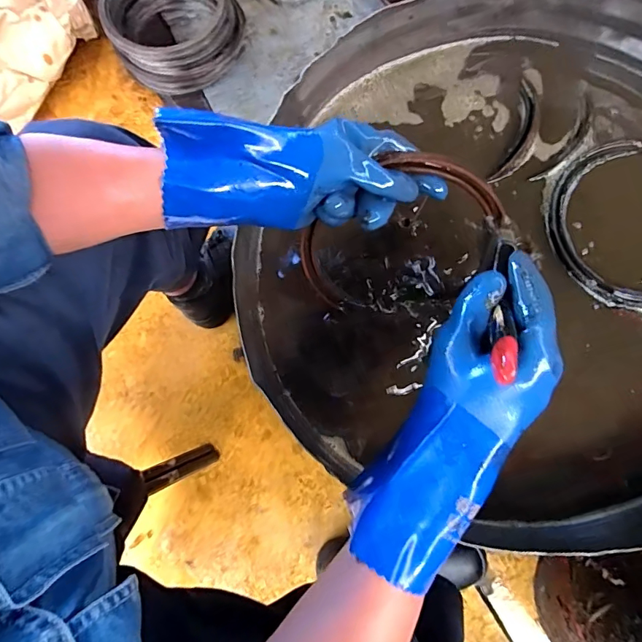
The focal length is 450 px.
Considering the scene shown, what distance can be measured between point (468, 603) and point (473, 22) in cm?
79.7

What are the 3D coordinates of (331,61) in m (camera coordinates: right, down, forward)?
(0.012, -0.273, 0.467)

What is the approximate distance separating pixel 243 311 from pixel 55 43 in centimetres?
72.6

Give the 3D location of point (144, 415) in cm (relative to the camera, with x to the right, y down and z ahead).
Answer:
(-30.7, 16.4, 80.9)

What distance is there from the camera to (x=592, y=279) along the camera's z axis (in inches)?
18.41

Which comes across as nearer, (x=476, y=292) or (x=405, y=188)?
(x=476, y=292)

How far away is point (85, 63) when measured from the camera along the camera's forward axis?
2.960 feet

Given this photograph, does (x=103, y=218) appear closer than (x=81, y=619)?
No

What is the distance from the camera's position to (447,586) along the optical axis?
54.1 centimetres

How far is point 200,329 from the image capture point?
82.0 cm

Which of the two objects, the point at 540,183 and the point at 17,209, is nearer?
the point at 17,209

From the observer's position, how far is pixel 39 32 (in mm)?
801

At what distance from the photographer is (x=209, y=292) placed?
0.727 meters

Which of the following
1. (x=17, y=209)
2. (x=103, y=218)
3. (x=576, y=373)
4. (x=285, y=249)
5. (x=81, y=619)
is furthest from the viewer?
(x=285, y=249)

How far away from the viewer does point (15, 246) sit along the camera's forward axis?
0.317 m

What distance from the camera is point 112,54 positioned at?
90.2 cm

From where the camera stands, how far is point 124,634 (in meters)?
0.219

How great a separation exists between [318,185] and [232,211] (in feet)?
0.232

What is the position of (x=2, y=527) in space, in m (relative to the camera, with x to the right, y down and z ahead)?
(-0.153, 0.099, 0.228)

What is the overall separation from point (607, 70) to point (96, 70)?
89.9 centimetres

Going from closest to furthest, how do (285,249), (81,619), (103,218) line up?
(81,619) → (103,218) → (285,249)

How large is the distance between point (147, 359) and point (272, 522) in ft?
1.168

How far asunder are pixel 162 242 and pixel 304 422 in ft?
0.762
